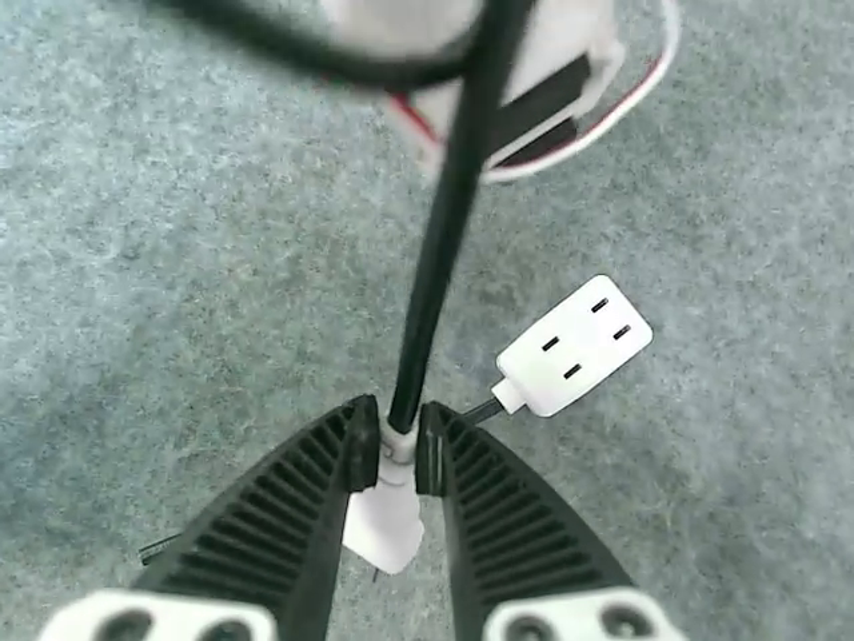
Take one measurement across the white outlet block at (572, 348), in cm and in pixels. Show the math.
Actual size ~ 5.7 cm
Edges: (502, 404), (630, 303)
Size in the image = sqrt((630 - 502)**2 + (404 - 303)**2) = 163 px
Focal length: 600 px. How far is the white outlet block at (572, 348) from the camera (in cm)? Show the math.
Depth = focal length * actual size / size in the image = 600 * 5.7 / 163 = 21.0 cm
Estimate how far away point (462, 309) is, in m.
0.23
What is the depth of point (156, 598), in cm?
7.4
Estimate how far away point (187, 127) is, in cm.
23.2
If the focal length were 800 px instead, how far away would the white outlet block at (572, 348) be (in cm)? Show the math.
Depth = focal length * actual size / size in the image = 800 * 5.7 / 163 = 28.0 cm
